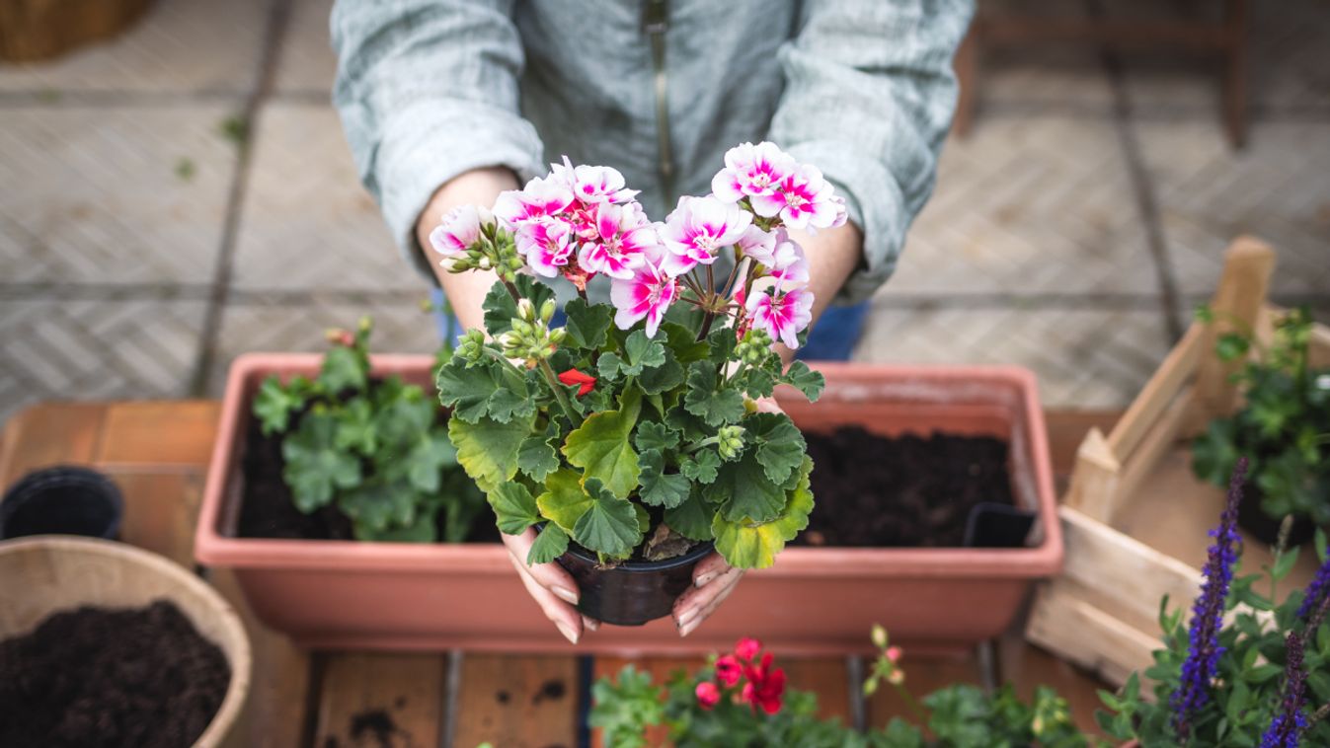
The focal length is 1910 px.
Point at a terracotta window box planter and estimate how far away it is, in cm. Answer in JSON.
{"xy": [759, 606], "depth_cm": 146.2}
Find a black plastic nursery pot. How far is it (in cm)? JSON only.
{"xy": [631, 585], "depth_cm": 118.1}
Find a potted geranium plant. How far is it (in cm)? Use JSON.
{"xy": [640, 375], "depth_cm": 111.8}
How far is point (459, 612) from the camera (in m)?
1.469
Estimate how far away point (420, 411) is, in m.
1.520
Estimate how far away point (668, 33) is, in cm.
139.5
